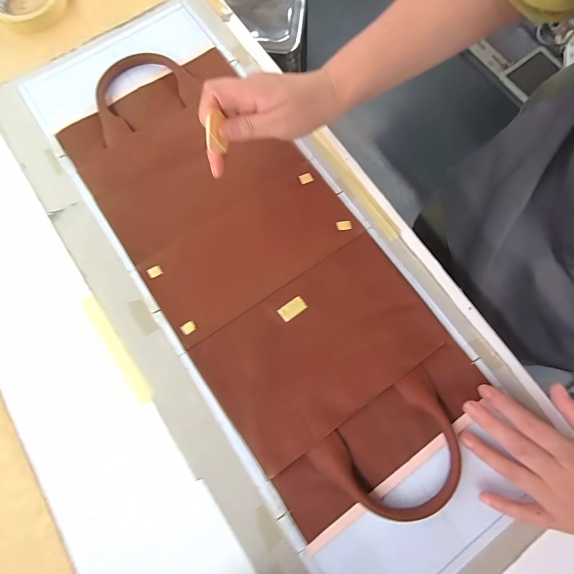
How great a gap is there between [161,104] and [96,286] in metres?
0.241

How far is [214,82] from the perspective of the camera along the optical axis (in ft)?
0.937

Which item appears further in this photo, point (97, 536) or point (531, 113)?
point (531, 113)

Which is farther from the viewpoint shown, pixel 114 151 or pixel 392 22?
pixel 114 151

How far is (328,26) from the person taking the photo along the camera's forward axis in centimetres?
164.2

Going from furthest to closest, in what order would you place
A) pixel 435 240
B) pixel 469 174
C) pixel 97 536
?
pixel 435 240 > pixel 469 174 > pixel 97 536

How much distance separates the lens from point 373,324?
34.6cm

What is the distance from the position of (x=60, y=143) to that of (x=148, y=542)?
444 mm

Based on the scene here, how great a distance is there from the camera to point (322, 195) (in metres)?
0.390

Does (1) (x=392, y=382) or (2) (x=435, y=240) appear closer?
(1) (x=392, y=382)

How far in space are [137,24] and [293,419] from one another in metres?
0.550

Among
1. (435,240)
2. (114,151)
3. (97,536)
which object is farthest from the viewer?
(435,240)

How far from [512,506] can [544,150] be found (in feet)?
1.224

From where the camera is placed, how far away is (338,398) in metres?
0.329

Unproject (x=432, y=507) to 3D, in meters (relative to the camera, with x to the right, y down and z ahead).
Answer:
(0.133, 0.201, 0.306)

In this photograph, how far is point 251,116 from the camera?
29.9 cm

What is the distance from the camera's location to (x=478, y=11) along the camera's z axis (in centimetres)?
29.6

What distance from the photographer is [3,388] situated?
344 mm

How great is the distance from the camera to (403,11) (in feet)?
0.984

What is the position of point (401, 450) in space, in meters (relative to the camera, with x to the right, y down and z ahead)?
(0.112, 0.159, 0.326)

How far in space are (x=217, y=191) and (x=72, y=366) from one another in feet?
0.797

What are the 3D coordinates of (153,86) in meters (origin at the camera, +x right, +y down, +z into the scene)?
(-0.173, -0.260, 0.434)

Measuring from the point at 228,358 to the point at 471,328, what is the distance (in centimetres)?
25.8
